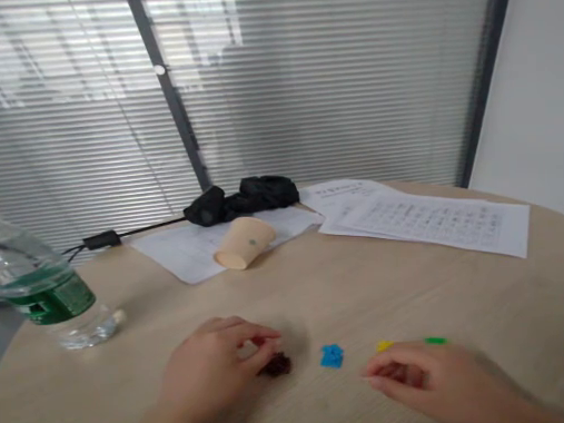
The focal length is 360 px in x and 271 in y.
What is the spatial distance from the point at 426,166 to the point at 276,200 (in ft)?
3.223

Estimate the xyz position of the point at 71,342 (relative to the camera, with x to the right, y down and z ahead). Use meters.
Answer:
(-0.240, 0.201, 0.416)

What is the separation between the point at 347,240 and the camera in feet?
1.891

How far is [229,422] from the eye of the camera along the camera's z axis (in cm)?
29.2

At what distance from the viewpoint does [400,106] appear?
1.482m

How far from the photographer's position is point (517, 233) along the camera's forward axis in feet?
1.737

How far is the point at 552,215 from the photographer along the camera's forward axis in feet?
1.876

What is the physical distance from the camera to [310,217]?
671mm

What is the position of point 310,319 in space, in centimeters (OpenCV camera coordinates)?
(3.4, 17.2, 40.8)

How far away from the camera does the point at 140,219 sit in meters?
1.444

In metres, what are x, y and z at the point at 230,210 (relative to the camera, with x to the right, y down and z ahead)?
(-0.096, 0.000, 0.702)

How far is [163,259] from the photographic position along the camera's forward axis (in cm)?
59.2

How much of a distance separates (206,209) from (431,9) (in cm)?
118.9

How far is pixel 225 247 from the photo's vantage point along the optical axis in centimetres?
52.7
